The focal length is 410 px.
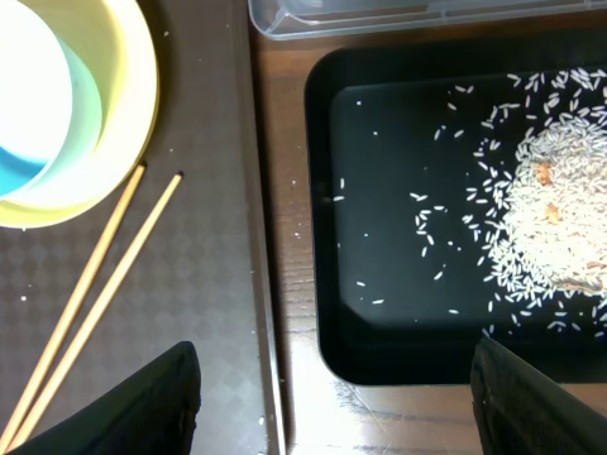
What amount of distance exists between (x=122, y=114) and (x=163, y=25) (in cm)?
6.5

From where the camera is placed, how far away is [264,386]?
10.89 inches

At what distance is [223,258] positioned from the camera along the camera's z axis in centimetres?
27.7

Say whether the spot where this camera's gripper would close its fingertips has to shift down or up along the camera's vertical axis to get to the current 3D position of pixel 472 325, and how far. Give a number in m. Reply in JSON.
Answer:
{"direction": "down", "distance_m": 0.028}

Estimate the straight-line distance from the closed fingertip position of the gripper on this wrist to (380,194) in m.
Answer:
0.18

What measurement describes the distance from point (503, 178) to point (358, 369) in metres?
0.15

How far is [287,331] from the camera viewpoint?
27.5 centimetres

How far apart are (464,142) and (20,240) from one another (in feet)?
1.02

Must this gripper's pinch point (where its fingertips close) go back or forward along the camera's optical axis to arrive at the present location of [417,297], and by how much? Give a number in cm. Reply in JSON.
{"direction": "forward", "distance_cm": 16.4}

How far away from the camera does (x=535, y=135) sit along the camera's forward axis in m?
0.24

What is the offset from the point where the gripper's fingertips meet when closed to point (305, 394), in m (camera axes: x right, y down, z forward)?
(-0.004, 0.078, 0.181)

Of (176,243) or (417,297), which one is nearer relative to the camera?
(417,297)

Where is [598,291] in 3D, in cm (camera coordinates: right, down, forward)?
(18.1, 3.9, 24.0)

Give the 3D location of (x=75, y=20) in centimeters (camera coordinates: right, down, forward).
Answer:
(-15.3, -13.9, 28.2)

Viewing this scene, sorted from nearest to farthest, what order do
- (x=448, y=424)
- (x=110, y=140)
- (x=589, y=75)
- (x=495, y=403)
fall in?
(x=495, y=403) < (x=589, y=75) < (x=448, y=424) < (x=110, y=140)

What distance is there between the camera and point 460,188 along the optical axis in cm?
25.1

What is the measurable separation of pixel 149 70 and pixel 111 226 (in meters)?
0.11

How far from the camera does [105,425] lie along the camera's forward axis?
6.5 cm

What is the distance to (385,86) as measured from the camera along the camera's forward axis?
0.837 feet

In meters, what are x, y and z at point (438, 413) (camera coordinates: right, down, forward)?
(0.088, 0.122, 0.263)

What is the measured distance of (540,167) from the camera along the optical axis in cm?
24.1

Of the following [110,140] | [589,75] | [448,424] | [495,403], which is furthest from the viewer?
[110,140]

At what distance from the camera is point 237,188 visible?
27.3cm

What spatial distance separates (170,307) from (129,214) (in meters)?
0.07

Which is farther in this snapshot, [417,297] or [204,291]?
[204,291]

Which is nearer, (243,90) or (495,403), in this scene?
(495,403)

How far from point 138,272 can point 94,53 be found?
5.90 inches
